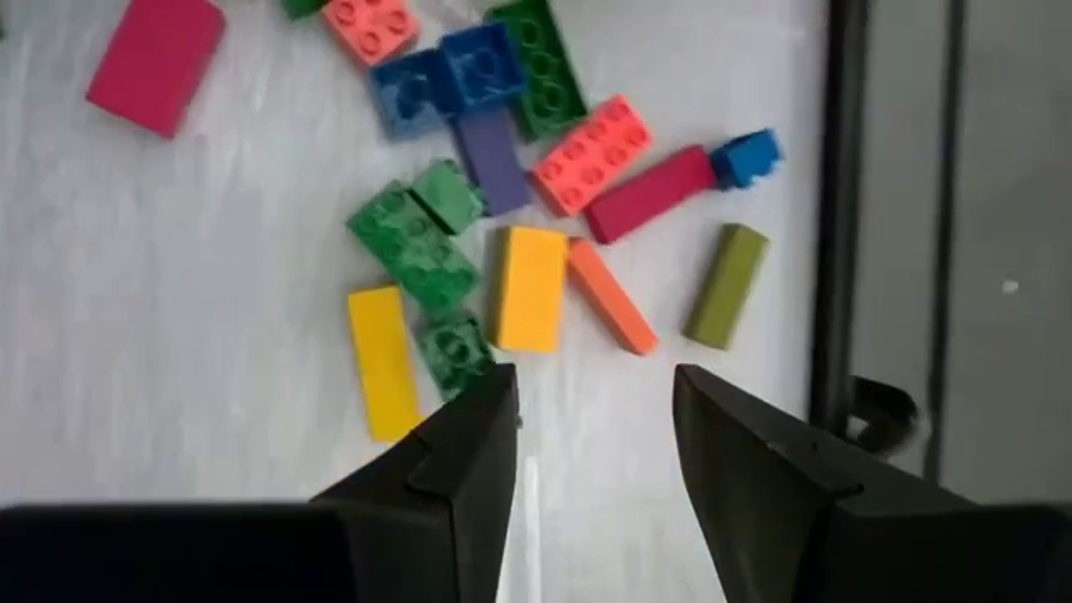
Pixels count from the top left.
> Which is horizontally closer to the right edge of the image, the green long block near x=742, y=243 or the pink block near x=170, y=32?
the green long block
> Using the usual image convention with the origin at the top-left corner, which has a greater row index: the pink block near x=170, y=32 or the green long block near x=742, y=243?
the green long block
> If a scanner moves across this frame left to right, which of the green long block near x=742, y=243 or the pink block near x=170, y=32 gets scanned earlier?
the pink block
